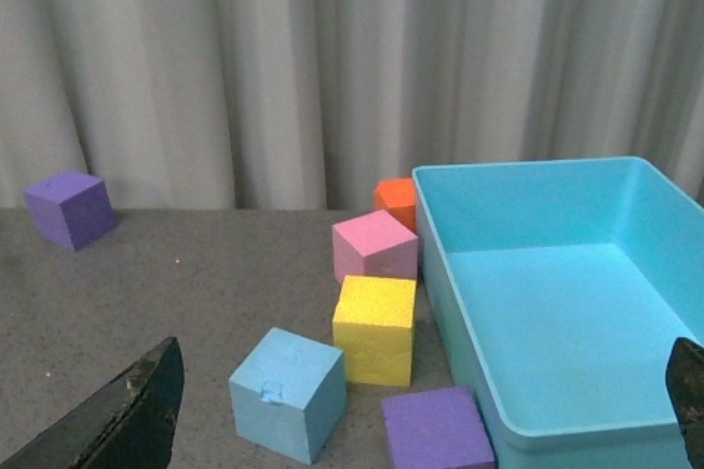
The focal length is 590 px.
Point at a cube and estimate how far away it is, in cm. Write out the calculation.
Position in the image: (287, 388)
Opposite edges: (265, 445), (309, 339)
Size in pixels = √((309 - 265)² + (445 - 339)²) = 115 px
Real size ≈ 8.0 cm
Distance from the camera = focal length × real size / size in pixels = 590 × 8.0 / 115 = 41.0 cm
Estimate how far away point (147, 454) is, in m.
0.087
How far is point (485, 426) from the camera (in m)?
0.363
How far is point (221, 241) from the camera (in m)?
0.657
